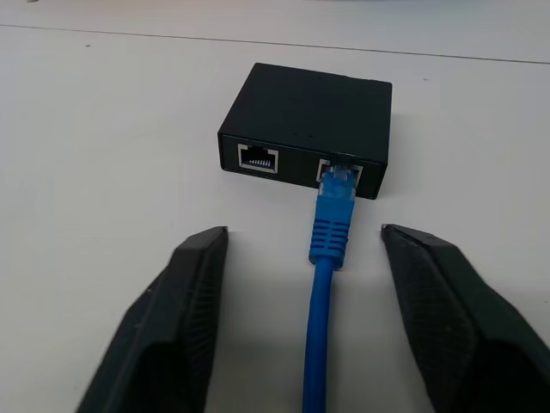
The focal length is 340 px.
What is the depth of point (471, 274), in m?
0.066
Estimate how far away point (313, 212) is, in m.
0.121
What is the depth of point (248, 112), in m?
0.121
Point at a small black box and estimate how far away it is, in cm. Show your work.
Position in the image: (295, 120)
Edge pixels: (226, 117), (388, 141)
Apparent size = √((388 - 226)² + (141 - 117)²) = 164 px
Physical size ≈ 5.6 cm
Distance = focal length · physical size / apparent size = 340 · 5.6 / 164 = 11.6 cm
